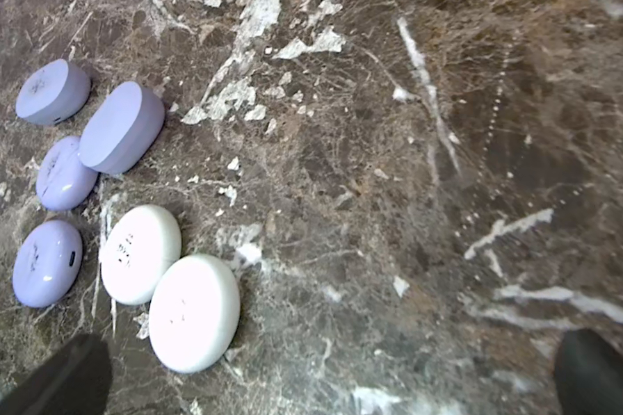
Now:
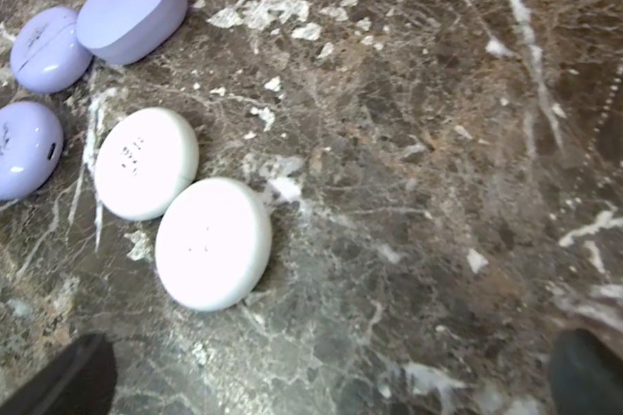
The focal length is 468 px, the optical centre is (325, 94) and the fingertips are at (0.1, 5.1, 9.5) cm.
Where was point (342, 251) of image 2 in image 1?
[296, 299]
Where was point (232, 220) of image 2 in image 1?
[201, 289]
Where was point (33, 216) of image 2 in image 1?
[66, 316]
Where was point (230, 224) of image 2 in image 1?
[200, 294]
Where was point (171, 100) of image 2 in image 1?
[159, 195]
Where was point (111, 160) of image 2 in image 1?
[111, 257]
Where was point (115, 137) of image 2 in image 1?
[113, 237]
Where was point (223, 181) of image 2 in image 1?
[195, 257]
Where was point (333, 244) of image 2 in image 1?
[289, 294]
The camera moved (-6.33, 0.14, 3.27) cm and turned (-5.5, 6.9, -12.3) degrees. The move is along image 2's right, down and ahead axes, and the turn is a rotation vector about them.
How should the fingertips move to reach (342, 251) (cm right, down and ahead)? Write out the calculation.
In image 1: (296, 299)
Lens distortion: small
Corrected for the turn = (296, 299) rotated by (5.5, -6.9, 12.3) degrees = (203, 235)
Disparity in x = 203 - 342 = -139 px
Pixels from centre = 203 - 325 = -122 px
Depth = (focal length * move right - pixels from centre * move ahead) / disparity = (468 * (-6.33) - (-122) * 3.27) / (-139) = (-2962.44 - (-398.94)) / (-139) = -2563.5 / (-139) = 18.4 cm
Right of the camera: about 0.7 cm
Down from the camera: about 5.8 cm
From the fingertips = (right, down, depth) - fingertips = (0.7, 5.8, 18.4) - (0.1, 5.1, 9.5) = (0.6, 0.7, 8.9) cm
Between the fingers? no
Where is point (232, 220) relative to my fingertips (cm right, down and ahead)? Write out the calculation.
In image 1: (201, 289)
Lens distortion: small
Corrected for the turn = (201, 289) rotated by (5.5, -6.9, 12.3) degrees = (109, 209)
Disparity in x = 109 - 232 = -123 px
Pixels from centre = 109 - 325 = -216 px
Depth = (focal length * move right - pixels from centre * move ahead) / disparity = (468 * (-6.33) - (-216) * 3.27) / (-123) = (-2962.44 - (-706.32)) / (-123) = -2256.12 / (-123) = 18.3 cm
Right of the camera: about -3.6 cm
Down from the camera: about 4.6 cm
From the fingertips = (right, down, depth) - fingertips = (-3.6, 4.6, 18.3) - (0.1, 5.1, 9.5) = (-3.7, -0.5, 8.8) cm
Between the fingers? no
